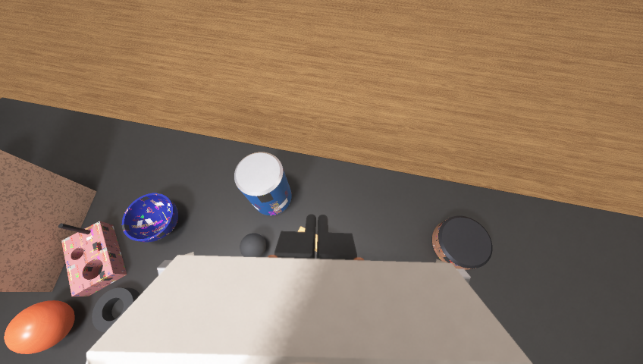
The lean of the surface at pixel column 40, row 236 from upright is 0 degrees.
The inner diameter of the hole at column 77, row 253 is 0.8 inches.
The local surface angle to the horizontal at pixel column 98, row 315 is 2 degrees.
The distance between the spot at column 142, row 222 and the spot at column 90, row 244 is 3.1 inches.
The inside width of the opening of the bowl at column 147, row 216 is 3.0 inches.
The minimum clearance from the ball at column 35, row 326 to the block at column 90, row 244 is 0.5 inches.
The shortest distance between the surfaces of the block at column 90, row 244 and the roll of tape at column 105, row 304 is 0.7 inches.
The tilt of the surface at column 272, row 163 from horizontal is 1 degree.
